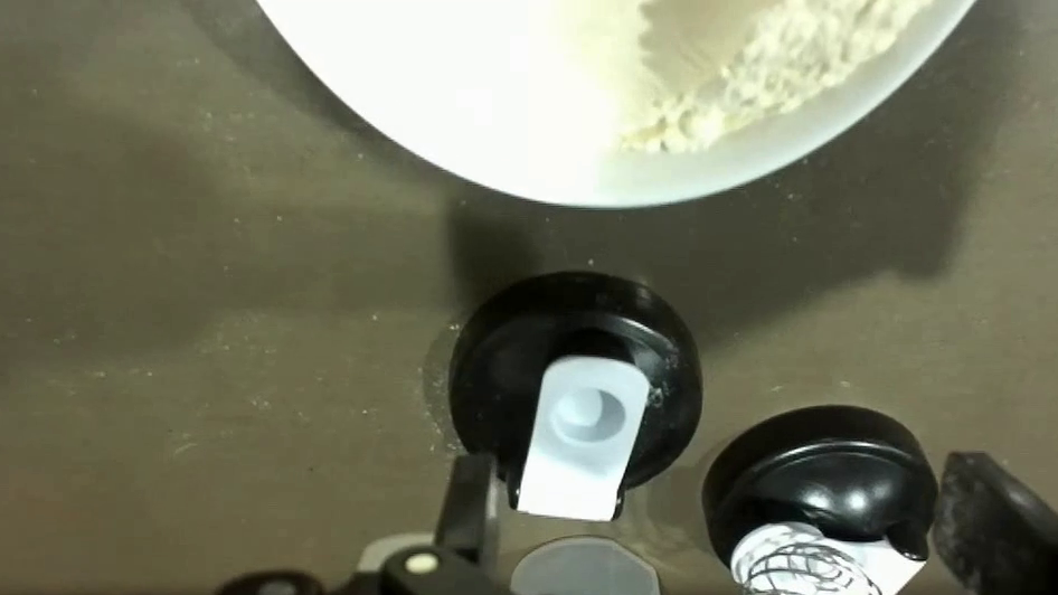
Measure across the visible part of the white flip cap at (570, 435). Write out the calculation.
Real size ≈ 3.4 cm
Edges: (533, 428), (632, 449)
Size in the image = sqrt((632 - 533)^2 + (449 - 428)^2) = 101 px
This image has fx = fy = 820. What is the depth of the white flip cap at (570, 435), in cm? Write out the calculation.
Depth = focal length * real size / size in the image = 820 * 3.4 / 101 = 27.6 cm
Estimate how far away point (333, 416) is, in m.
0.332
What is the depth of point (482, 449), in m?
0.313
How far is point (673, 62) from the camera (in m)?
0.193
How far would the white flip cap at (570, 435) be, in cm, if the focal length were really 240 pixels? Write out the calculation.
Depth = focal length * real size / size in the image = 240 * 3.4 / 101 = 8.1 cm
